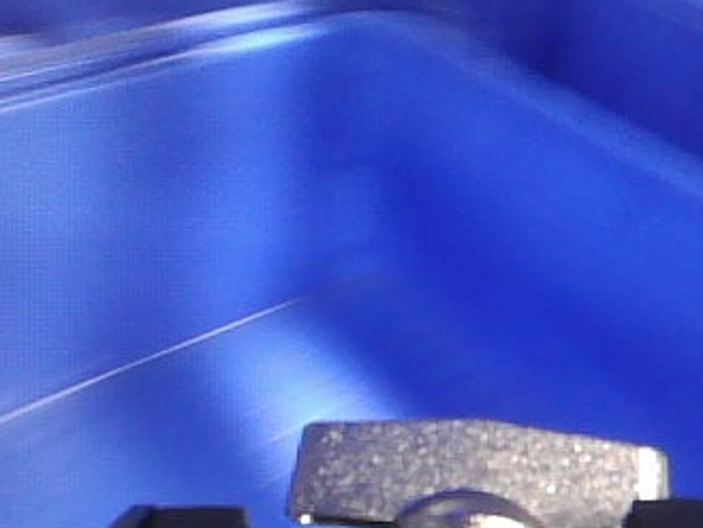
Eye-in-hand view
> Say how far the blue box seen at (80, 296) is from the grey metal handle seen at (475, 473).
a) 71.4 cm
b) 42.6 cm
b
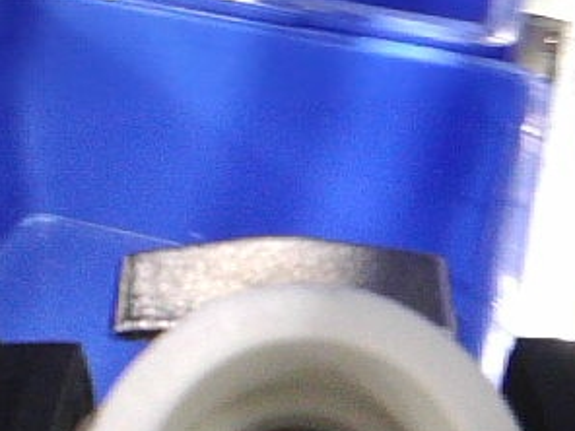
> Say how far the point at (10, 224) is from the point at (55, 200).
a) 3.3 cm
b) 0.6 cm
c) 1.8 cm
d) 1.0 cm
a
